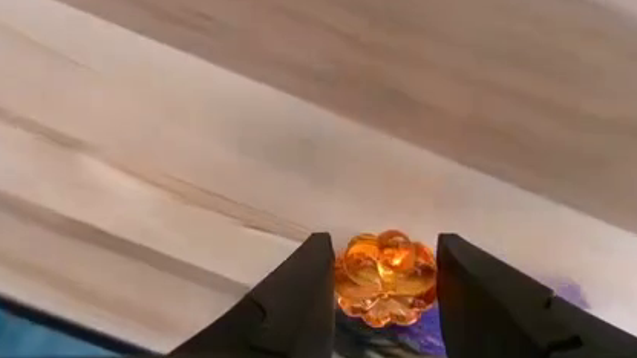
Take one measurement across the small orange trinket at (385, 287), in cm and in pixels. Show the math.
Physical size ≈ 2.2 cm
Edges: (385, 231), (385, 325)
Apparent size = 325 - 231 = 94 px
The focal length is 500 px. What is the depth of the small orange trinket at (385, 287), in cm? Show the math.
Distance from the camera = focal length · physical size / apparent size = 500 · 2.2 / 94 = 11.7 cm
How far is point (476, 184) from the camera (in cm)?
11.1
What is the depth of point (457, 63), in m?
0.092
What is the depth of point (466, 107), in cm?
9.8
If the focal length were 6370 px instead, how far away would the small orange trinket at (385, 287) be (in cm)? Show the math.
Distance from the camera = focal length · physical size / apparent size = 6370 · 2.2 / 94 = 149.1 cm
